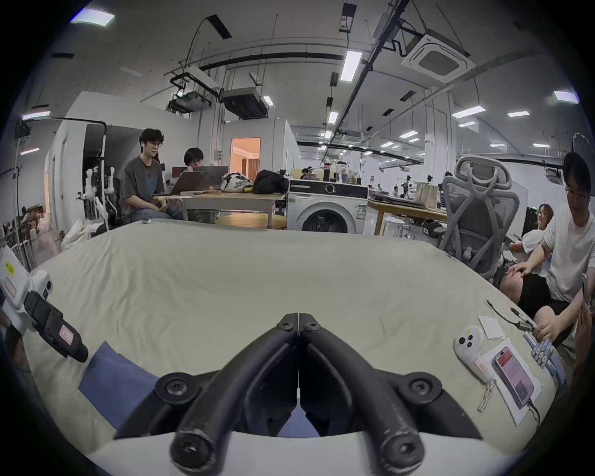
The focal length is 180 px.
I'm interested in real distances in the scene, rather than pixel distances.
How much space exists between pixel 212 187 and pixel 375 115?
8.720 metres

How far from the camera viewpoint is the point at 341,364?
57mm

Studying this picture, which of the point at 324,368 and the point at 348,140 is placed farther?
the point at 348,140

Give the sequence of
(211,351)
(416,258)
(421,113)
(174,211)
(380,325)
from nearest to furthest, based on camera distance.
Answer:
1. (211,351)
2. (380,325)
3. (416,258)
4. (174,211)
5. (421,113)

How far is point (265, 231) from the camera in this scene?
0.917m

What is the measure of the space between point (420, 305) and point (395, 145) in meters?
8.739

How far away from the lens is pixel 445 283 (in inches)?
17.69

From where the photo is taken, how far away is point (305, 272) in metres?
0.511

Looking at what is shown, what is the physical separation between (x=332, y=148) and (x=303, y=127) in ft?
5.494

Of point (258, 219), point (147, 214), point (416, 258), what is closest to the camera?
point (416, 258)

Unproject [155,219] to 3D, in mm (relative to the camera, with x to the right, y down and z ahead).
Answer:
(-1004, -133, 982)

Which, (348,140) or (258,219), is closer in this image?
(258,219)

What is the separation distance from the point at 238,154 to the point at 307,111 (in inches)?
146.11

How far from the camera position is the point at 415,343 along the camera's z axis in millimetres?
246

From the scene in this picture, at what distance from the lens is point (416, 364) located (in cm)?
20.1

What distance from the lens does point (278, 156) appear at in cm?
566.0

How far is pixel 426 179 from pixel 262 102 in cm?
616.2

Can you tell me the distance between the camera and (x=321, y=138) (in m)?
7.319

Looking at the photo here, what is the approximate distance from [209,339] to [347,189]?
119.4 cm

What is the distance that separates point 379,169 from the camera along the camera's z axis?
693.8cm

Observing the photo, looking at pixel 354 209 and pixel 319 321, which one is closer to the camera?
pixel 319 321

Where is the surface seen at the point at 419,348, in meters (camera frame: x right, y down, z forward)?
(0.226, 0.205, 0.232)

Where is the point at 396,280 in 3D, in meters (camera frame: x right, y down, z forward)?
(0.306, 0.130, 0.481)
